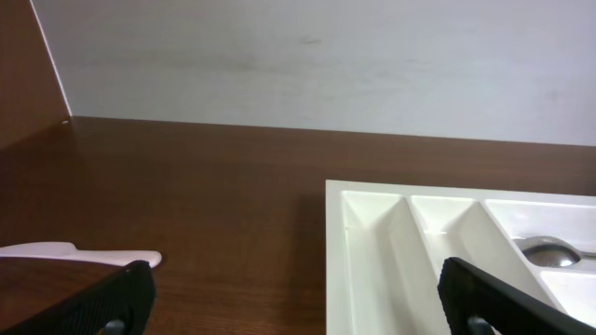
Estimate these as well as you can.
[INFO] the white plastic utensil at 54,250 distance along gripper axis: 17.7 centimeters
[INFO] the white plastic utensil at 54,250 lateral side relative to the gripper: left
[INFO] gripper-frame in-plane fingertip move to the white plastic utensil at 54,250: 26.2 centimeters to the left, 14.8 centimeters down
